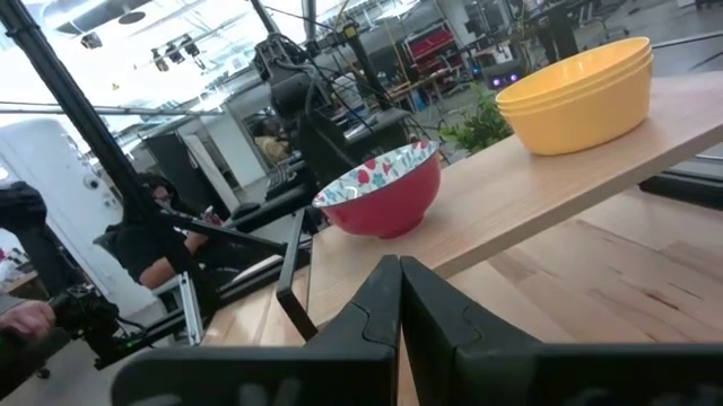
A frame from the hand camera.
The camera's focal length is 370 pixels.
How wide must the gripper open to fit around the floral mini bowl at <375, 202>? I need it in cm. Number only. 9.4
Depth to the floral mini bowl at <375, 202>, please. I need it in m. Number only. 0.273
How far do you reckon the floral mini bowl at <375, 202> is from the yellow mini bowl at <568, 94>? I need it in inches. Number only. 6.6
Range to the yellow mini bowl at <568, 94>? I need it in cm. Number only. 27.4
